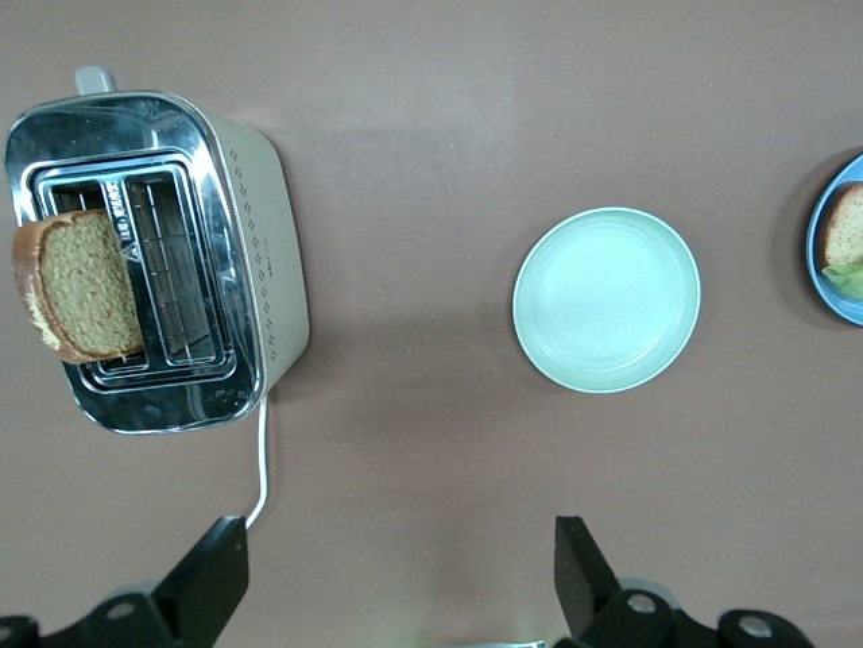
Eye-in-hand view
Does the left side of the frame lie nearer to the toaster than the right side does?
Yes

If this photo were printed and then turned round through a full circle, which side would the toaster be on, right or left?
Left

